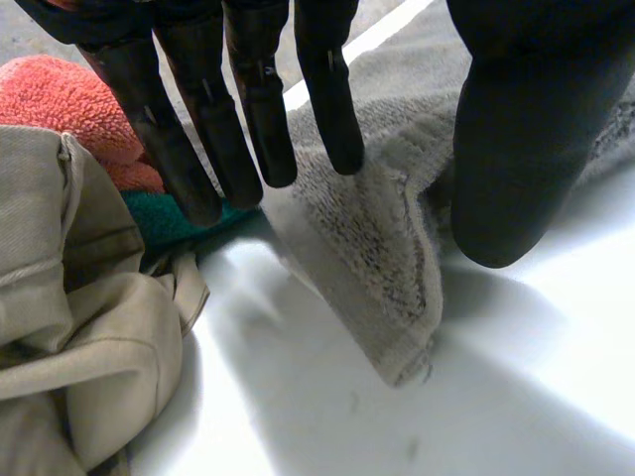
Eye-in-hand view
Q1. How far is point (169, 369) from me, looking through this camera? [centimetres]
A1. 16.1 centimetres

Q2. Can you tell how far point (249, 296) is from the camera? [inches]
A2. 8.1 inches

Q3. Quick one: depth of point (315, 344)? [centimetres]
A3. 16.4 centimetres

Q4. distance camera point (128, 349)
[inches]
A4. 5.4 inches

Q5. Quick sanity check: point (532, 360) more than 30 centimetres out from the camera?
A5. no

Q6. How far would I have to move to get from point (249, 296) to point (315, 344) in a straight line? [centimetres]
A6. 5.7 centimetres

